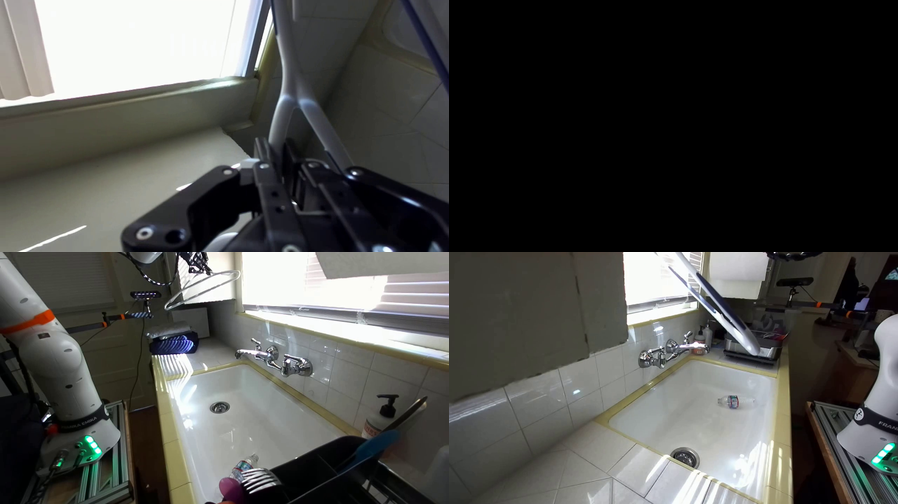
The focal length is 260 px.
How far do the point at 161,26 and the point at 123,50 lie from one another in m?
0.051

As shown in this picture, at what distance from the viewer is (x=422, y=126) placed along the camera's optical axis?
506 millimetres

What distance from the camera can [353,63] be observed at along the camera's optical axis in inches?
23.01

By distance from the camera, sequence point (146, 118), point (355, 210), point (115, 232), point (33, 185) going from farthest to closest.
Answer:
point (146, 118) → point (33, 185) → point (115, 232) → point (355, 210)

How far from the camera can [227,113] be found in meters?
0.461

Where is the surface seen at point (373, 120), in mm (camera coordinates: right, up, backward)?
(329, 15, -576)

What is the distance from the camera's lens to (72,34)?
0.830ft

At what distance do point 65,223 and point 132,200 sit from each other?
0.223 feet

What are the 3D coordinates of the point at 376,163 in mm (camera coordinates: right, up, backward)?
(345, -83, -592)

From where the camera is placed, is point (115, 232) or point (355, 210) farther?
point (115, 232)

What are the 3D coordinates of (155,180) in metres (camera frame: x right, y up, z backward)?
(-0.092, -0.070, -0.335)

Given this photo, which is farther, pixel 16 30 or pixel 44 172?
pixel 44 172

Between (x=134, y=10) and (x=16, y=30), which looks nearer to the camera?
(x=16, y=30)

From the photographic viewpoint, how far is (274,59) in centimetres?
43.9

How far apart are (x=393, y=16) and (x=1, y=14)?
0.629 meters

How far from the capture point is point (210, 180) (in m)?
0.113

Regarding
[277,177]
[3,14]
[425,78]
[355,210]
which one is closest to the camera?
[355,210]

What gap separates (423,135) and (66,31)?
24.09 inches

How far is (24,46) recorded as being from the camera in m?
0.236

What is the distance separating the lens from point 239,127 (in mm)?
495

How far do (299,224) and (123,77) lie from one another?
28.8cm

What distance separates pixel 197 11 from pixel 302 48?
23.2 centimetres

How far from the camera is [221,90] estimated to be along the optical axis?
41.8cm
